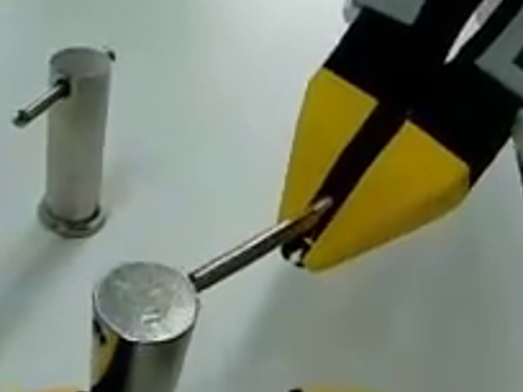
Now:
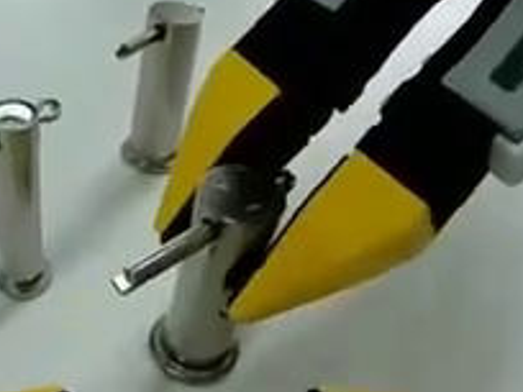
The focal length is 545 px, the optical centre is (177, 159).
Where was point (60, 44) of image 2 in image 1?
out of view
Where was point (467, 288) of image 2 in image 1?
[427, 326]
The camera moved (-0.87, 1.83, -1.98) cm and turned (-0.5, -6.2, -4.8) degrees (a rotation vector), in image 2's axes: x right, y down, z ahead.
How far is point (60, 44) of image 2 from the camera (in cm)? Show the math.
In image 1: out of view, so can't triangulate
Depth by eye ~ 28.6 cm
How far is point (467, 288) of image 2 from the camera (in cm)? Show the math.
In image 1: (427, 326)
Lens distortion: too large to triangulate
Depth by eye ~ 19.3 cm
